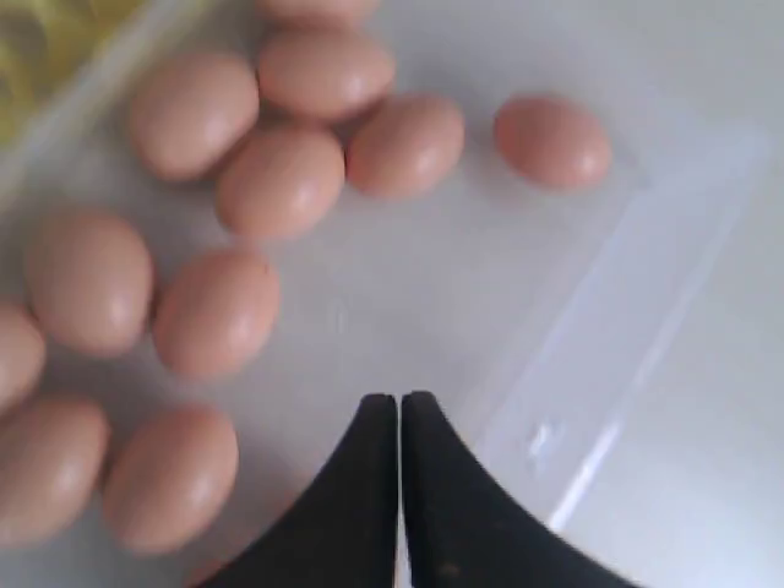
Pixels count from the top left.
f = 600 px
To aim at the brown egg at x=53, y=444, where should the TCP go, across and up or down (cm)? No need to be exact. 11 left, 5 down
